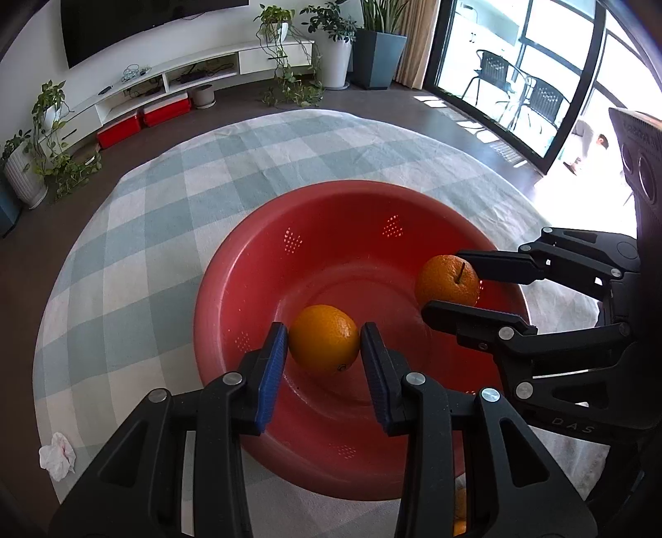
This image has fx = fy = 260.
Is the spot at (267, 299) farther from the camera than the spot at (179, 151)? No.
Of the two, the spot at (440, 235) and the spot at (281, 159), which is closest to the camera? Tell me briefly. The spot at (440, 235) is nearer.
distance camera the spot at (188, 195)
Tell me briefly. Around 252 mm.
